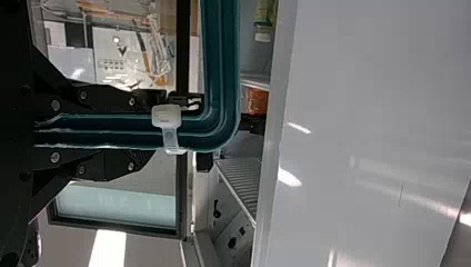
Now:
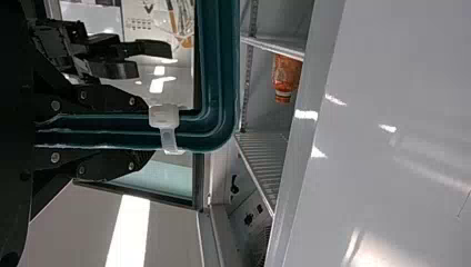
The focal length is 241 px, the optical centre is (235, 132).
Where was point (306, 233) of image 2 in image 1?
[282, 224]
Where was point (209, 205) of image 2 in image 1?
[192, 233]
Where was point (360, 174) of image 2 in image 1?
[318, 171]
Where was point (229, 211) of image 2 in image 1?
[213, 237]
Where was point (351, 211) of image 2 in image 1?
[316, 204]
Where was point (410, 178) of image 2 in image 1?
[356, 174]
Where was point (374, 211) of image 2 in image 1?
[334, 203]
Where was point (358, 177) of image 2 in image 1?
[317, 174]
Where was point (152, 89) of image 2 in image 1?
hidden
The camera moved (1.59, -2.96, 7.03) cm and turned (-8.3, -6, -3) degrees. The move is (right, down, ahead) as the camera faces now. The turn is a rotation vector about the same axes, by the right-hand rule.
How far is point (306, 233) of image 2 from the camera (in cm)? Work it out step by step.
In image 1: (282, 224)
Lens distortion: small
Corrected for the turn = (282, 224) rotated by (8.3, 6, 3) degrees = (302, 190)
Disparity in y = 190 − 233 = -43 px
Pixels from centre = 190 − 132 = 58 px
Depth = (focal length × move down − pixels from centre × move ahead) ÷ disparity = (241 × (-2.96) − 58 × 7.03) ÷ (-43) = (-713.36 − 407.74) ÷ (-43) = -1121.1 ÷ (-43) = 26.1 cm
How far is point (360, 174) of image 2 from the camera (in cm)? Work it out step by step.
In image 1: (318, 171)
Lens distortion: small
Corrected for the turn = (318, 171) rotated by (8.3, 6, 3) degrees = (345, 142)
Disparity in y = 142 − 174 = -32 px
Pixels from centre = 142 − 132 = 10 px
Depth = (focal length × move down − pixels from centre × move ahead) ÷ disparity = (241 × (-2.96) − 10 × 7.03) ÷ (-32) = (-713.36 − 70.3) ÷ (-32) = -783.66 ÷ (-32) = 24.5 cm
